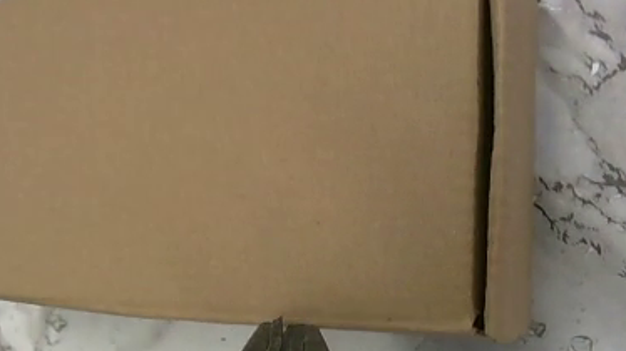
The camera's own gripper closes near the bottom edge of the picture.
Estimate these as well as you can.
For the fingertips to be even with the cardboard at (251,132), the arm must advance 1.5 in.
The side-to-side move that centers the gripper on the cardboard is 0.3 in to the left.
